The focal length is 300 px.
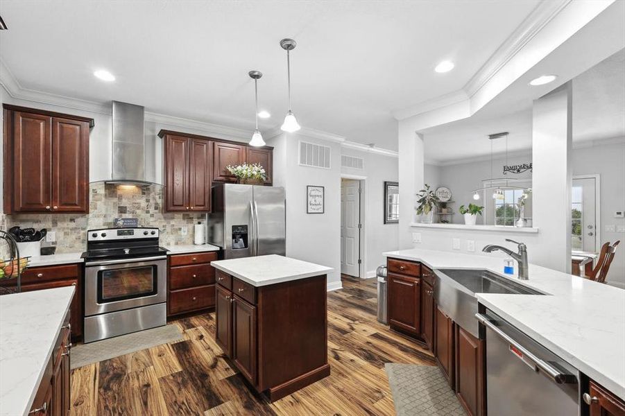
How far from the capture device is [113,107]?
140 inches

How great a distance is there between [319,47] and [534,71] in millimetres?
1644

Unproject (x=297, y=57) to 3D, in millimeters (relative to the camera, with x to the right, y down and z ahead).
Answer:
(-133, -1305, 2576)

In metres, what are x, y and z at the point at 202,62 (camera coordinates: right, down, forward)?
(-0.98, -1.30, 2.66)

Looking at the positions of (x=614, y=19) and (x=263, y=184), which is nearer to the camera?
(x=614, y=19)

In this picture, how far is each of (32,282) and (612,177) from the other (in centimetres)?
853

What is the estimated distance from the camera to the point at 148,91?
3277mm

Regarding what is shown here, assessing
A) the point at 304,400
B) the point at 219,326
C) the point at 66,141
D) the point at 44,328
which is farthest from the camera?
the point at 66,141

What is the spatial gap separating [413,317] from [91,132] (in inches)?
171

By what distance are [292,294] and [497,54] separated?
101 inches

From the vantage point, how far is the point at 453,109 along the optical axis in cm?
339

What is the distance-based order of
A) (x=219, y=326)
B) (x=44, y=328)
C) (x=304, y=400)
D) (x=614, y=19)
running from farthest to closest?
(x=219, y=326), (x=304, y=400), (x=614, y=19), (x=44, y=328)

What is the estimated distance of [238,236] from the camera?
4055 millimetres

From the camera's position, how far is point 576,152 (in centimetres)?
569

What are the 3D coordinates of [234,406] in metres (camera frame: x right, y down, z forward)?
(-0.55, 1.40, 2.09)

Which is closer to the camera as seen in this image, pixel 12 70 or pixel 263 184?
pixel 12 70

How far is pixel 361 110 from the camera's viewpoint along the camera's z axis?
12.7 ft

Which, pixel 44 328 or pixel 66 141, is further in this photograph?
pixel 66 141

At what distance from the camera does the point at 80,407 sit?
2.09m

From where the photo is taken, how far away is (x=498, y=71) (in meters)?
2.60

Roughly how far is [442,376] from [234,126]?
412 centimetres

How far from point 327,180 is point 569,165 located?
3.24m

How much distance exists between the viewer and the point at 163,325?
140 inches
